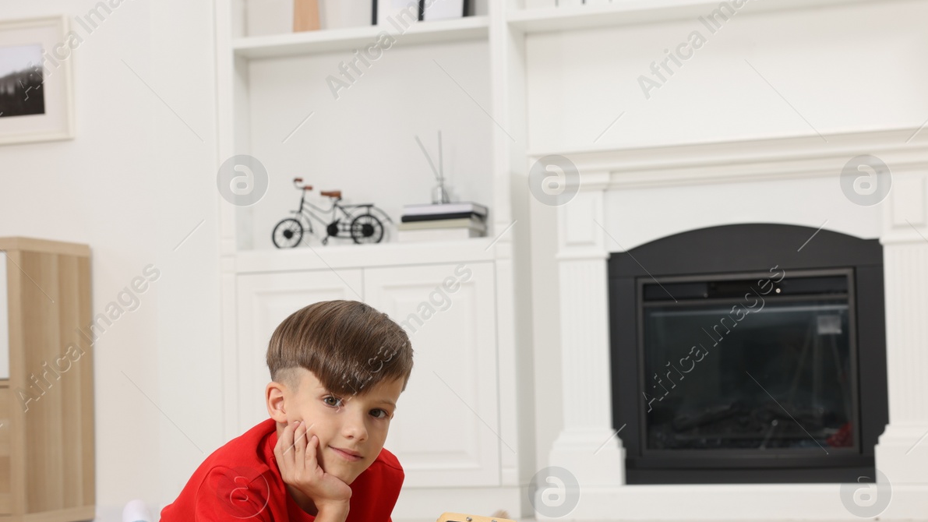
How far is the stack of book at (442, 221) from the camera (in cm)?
360.0
